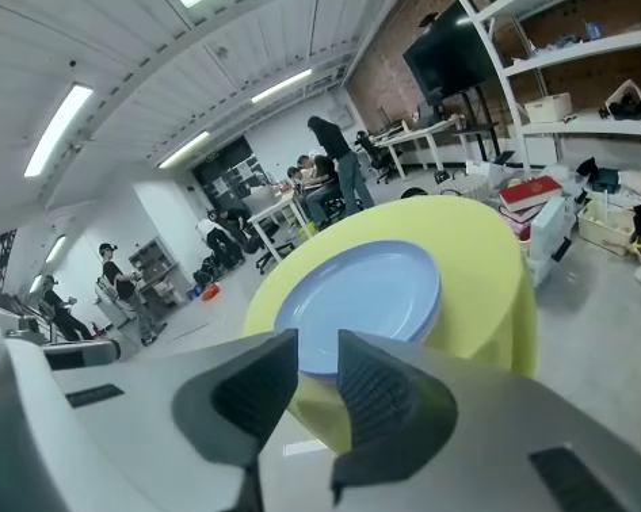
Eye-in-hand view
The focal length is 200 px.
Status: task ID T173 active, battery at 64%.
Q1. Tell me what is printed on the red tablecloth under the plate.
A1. The tablecloth is yellow-green rather than red, and no print is visible on it.

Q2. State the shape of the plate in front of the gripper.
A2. Round

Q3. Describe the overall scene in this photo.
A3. A gripper is in the foreground of a bright indoor workspace, near a round table with a cloth and a plate on it. Several people are standing or sitting in the background among desks and equipment. Shelves, a dark screen and a pile of assorted items are on the right side.

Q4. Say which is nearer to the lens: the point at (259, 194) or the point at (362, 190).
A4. point at (259, 194)

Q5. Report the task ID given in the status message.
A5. T173

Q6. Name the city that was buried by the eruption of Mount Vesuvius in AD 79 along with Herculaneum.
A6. The city was Pompeii.

